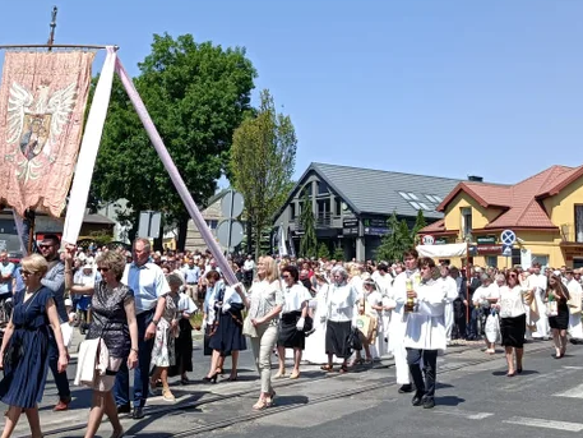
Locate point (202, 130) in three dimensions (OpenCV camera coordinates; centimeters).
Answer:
(-536, -527, 5516)

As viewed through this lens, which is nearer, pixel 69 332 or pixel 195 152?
pixel 69 332

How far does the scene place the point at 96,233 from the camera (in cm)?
6153

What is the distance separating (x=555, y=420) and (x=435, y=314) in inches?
74.1

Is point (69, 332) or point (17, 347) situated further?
point (69, 332)

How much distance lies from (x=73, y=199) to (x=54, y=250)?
70.6 inches

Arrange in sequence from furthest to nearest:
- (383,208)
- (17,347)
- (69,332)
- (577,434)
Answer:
1. (383,208)
2. (69,332)
3. (577,434)
4. (17,347)

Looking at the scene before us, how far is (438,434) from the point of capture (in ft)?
32.1

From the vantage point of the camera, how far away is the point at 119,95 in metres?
57.2

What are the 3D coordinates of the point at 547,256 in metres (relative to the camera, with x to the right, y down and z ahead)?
(14.89, 2.10, 55.49)

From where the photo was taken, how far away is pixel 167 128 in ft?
180

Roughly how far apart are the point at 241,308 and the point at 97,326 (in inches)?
200

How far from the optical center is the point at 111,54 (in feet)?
39.0

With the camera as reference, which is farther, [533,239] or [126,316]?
[533,239]

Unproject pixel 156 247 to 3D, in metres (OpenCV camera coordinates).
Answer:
(-7.13, 1.47, 48.64)

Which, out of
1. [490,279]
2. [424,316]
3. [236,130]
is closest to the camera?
[424,316]

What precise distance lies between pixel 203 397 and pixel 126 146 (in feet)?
142

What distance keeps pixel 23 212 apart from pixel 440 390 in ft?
20.9

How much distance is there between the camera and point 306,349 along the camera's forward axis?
1726 cm

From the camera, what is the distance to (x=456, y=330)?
80.0 ft

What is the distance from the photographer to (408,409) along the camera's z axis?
1150 cm

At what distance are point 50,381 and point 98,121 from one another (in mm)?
3727

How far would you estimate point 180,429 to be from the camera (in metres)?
9.65
